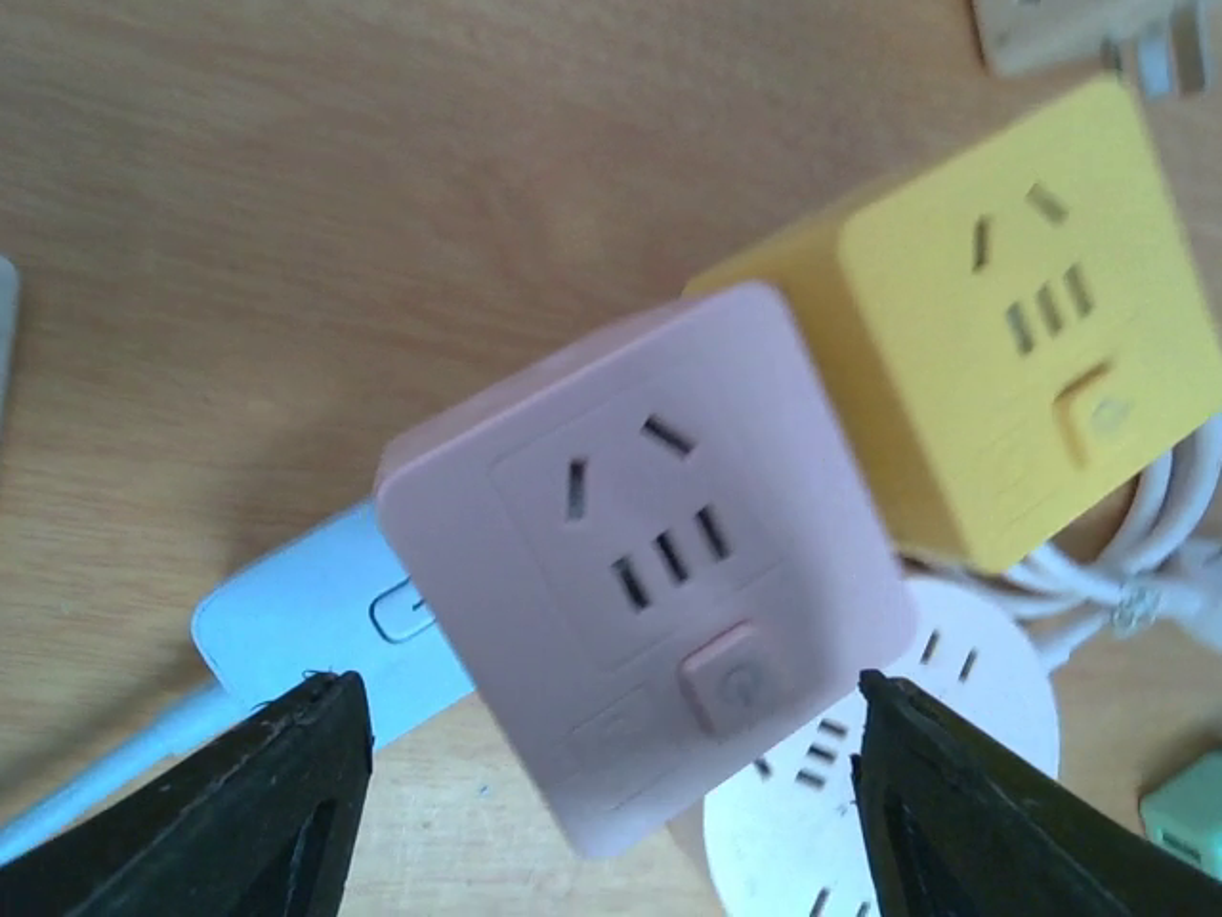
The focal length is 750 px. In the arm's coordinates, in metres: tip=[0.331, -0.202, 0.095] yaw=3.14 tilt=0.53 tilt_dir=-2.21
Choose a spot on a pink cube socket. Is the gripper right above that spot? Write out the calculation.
Pink cube socket: at (650, 554)
Going straight down, the gripper lands at: (610, 717)
Offset right in the picture ≈ 0.005 m
Offset up in the picture ≈ 0.021 m
Picture right, in the arm's axes = (cos(yaw), sin(yaw)) = (cos(3.14), sin(3.14)) = (-1.000, 0.002)
Picture up, in the arm's axes = (-sin(yaw), cos(yaw)) = (-0.002, -1.000)
Move = offset right * picture right + offset up * picture up = 0.005 * (-1.000, 0.002) + 0.021 * (-0.002, -1.000) = (-0.005, -0.021) m
New position = tip + move = (0.331, -0.202) + (-0.005, -0.021) = (0.326, -0.223) m
Length of the move = sqrt((-0.005)^2 + (-0.021)^2) = 0.022 m
Lined up (within 0.02 m)? 0.022 >= 0.02, so no
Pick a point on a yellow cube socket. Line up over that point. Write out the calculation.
Yellow cube socket: at (1012, 308)
Going straight down, the gripper lands at: (610, 717)
Offset right in the picture ≈ 0.062 m
Offset up in the picture ≈ 0.055 m
Picture right, in the arm's axes = (cos(yaw), sin(yaw)) = (cos(3.14), sin(3.14)) = (-1.000, 0.002)
Picture up, in the arm's axes = (-sin(yaw), cos(yaw)) = (-0.002, -1.000)
Move = offset right * picture right + offset up * picture up = 0.062 * (-1.000, 0.002) + 0.055 * (-0.002, -1.000) = (-0.062, -0.055) m
New position = tip + move = (0.331, -0.202) + (-0.062, -0.055) = (0.269, -0.257) m
Length of the move = sqrt((-0.062)^2 + (-0.055)^2) = 0.083 m
Lined up before the move (within 0.02 m)? 0.083 >= 0.02, so no
